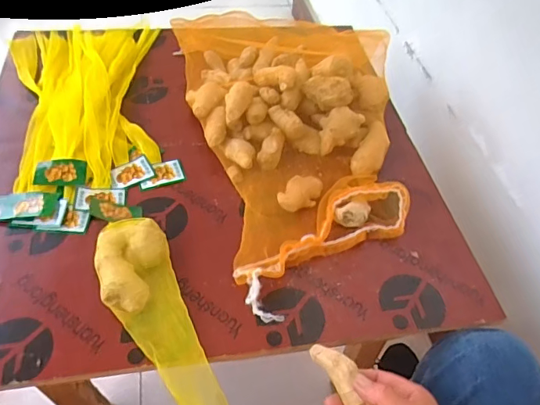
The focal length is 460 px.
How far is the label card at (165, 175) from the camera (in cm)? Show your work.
Endpoints: (139, 185), (184, 174)
Physical span ~ 6.1 cm
Span in pixels = sqrt((184 - 139)**2 + (185 - 174)**2) = 46 px
Depth = focal length * physical span / span in pixels = 460 * 6.1 / 46 = 61.0 cm
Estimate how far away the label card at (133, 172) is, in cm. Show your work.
Endpoints: (112, 185), (152, 166)
Physical span ~ 5.7 cm
Span in pixels = sqrt((152 - 112)**2 + (185 - 166)**2) = 44 px
Depth = focal length * physical span / span in pixels = 460 * 5.7 / 44 = 59.6 cm
